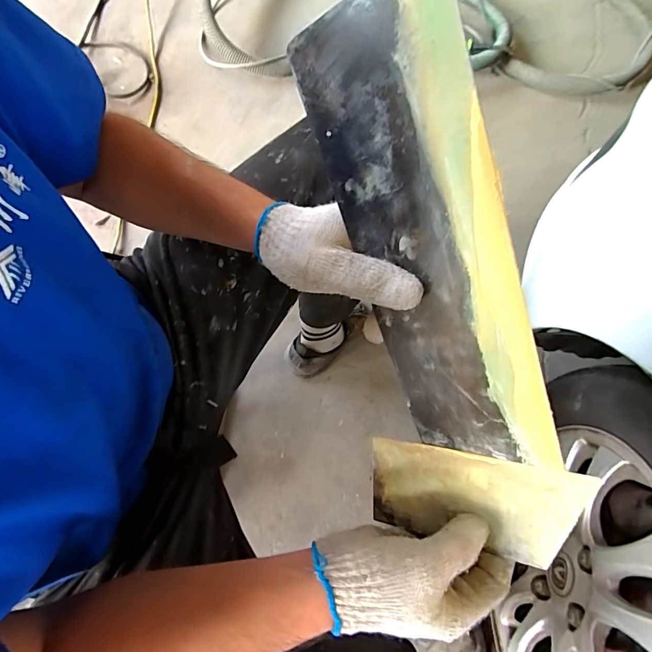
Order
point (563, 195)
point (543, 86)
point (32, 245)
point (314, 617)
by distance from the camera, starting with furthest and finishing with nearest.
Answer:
1. point (543, 86)
2. point (563, 195)
3. point (314, 617)
4. point (32, 245)

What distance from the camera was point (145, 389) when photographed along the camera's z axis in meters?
0.340

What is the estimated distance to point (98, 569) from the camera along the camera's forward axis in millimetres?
360

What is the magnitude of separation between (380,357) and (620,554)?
481 mm

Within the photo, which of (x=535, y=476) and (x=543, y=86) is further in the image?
(x=543, y=86)

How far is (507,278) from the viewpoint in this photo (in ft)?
0.735

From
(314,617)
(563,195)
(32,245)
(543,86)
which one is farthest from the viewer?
(543,86)

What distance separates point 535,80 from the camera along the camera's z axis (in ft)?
3.599

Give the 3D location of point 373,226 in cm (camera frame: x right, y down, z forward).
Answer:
(2.8, -6.0, 24.7)

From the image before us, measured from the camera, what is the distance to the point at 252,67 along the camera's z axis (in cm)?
101.7

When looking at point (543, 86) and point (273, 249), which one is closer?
point (273, 249)

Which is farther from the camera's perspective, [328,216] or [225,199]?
[225,199]

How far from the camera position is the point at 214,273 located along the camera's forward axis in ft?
1.432

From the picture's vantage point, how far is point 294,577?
0.272 meters

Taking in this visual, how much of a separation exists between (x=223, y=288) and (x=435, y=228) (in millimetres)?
275

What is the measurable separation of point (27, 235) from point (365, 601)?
0.988 ft

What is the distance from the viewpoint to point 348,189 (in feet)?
0.802

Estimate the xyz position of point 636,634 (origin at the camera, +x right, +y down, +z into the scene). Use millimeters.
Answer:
(304, 305, 414)

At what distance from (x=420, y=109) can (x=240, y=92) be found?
1.023 m

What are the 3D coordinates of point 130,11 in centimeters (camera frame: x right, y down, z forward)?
(-52.5, -84.0, 105.9)

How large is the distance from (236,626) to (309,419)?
0.548 m

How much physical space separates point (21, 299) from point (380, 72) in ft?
0.738

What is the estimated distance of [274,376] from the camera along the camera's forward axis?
0.841 meters
